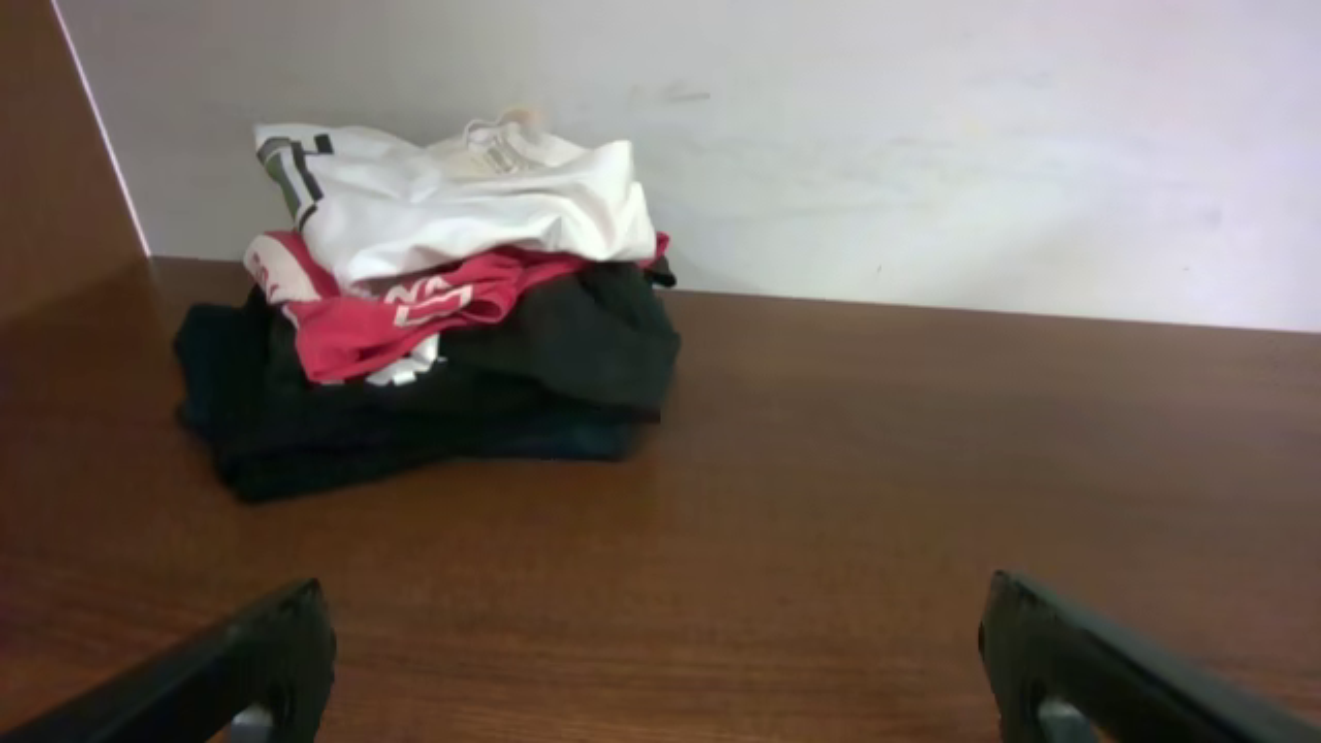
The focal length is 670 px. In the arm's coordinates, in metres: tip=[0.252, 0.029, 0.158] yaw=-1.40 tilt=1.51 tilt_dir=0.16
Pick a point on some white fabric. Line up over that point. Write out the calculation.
White fabric: at (502, 186)
Where the gripper would land: below the image
Gap right in the image ≈ -0.092 m
Gap up in the image ≈ 0.329 m
Image right, in the arm's axes = (cos(yaw), sin(yaw)) = (cos(-1.40), sin(-1.40)) = (0.170, -0.985)
Image up, in the arm's axes = (-sin(yaw), cos(yaw)) = (0.985, 0.170)
Move = gap right × image right + gap up × image up = -0.092 × (0.170, -0.985) + 0.329 × (0.985, 0.170) = (0.308, 0.147) m
New position = tip + move = (0.252, 0.029) + (0.308, 0.147) = (0.560, 0.176) m
Length of the move = √(0.308² + 0.147²) = 0.341 m
Lined up before moving (within 0.02 m)? 0.341 ≥ 0.02, so no
